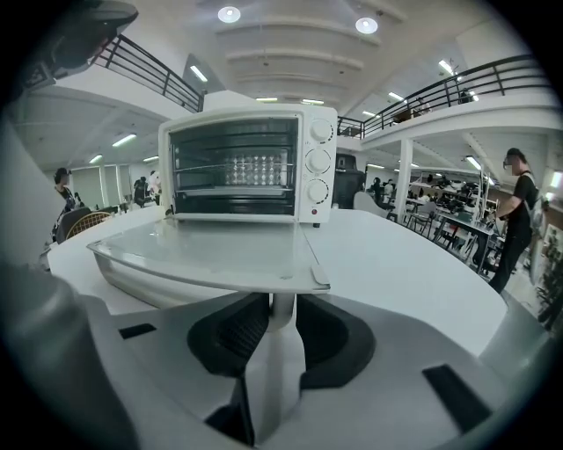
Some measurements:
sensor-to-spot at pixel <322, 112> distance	214mm
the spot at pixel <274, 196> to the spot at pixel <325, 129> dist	181mm
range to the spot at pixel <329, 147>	241mm
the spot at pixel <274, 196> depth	302mm
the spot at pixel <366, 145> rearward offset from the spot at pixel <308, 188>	3727mm
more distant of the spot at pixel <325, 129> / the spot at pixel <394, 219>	the spot at pixel <394, 219>
